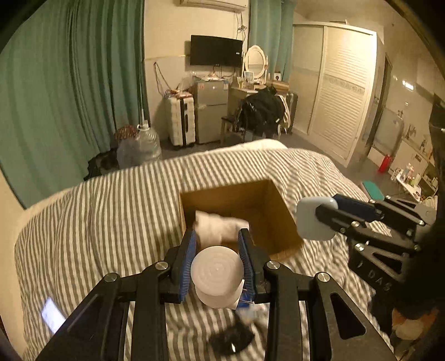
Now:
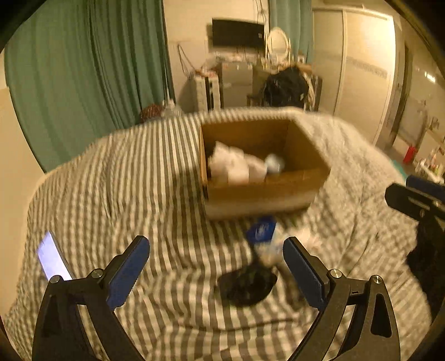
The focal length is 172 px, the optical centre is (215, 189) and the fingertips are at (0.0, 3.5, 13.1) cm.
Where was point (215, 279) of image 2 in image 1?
[206, 337]
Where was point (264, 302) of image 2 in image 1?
[247, 352]
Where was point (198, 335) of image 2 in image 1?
out of view
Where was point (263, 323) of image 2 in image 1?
out of view
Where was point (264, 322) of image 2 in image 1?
out of view
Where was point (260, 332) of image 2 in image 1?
out of view
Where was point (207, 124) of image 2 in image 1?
[185, 192]
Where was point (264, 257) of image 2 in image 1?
[243, 318]
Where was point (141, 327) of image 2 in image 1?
out of view
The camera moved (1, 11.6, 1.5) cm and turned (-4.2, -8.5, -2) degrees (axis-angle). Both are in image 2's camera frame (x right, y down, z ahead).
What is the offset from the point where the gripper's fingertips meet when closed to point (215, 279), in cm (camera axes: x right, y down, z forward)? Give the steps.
Same point in image 1: (206, 337)
Lens distortion: too large to triangulate
Depth ≈ 22.6 cm
Right of the camera ≈ 0.0 cm
Down from the camera ≈ 13.2 cm
Offset = (right, down, depth) - fingertips = (0.0, 13.2, 22.6) - (0.0, 3.5, 13.1) = (0.0, 9.7, 9.5) cm
Between the fingers? no
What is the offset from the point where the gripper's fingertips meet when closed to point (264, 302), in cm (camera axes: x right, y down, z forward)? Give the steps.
Same point in image 1: (247, 352)
Lens distortion: too large to triangulate
Depth ≈ 19.0 cm
Right of the camera ≈ 6.7 cm
Down from the camera ≈ 15.5 cm
Offset = (right, down, depth) - fingertips = (6.7, 15.5, 19.0) - (0.0, 3.5, 13.1) = (6.7, 12.0, 5.9) cm
Between the fingers? no
